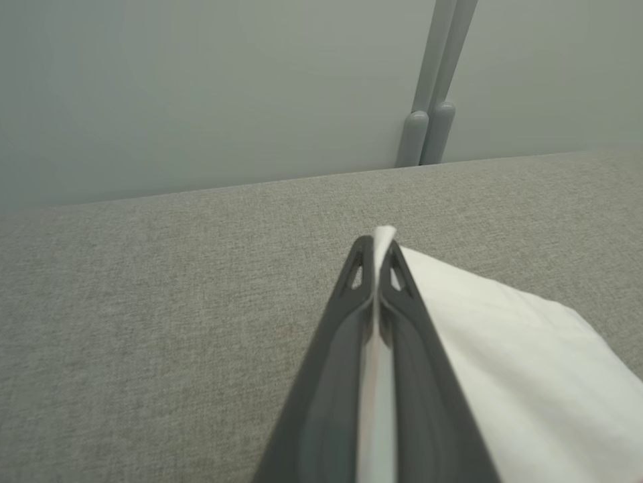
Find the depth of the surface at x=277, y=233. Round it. 18 cm
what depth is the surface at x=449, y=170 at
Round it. 23 cm
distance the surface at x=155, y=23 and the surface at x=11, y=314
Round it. 32 cm
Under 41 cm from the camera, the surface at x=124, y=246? yes
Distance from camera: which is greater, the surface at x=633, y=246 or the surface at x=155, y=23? the surface at x=155, y=23
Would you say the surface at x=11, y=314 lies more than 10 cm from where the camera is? yes
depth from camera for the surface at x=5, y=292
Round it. 16 cm
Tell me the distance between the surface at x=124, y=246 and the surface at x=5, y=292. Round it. 5 cm
